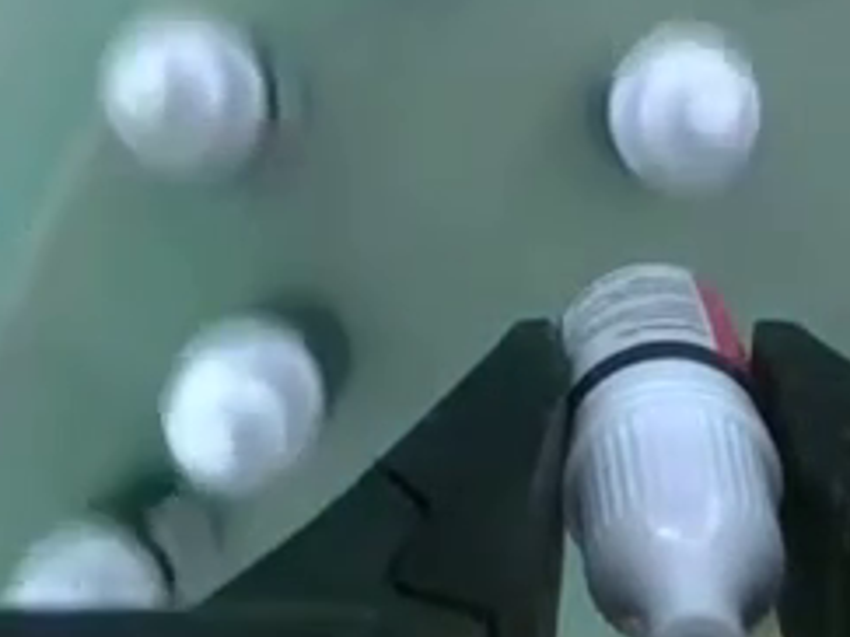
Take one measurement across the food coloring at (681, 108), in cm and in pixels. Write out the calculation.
Actual span: about 1.9 cm
Edges: (606, 108), (760, 108)
Apparent span = 760 - 606 = 154 px
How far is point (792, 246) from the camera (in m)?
0.171
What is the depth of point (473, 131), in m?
0.169
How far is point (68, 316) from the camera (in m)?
0.168
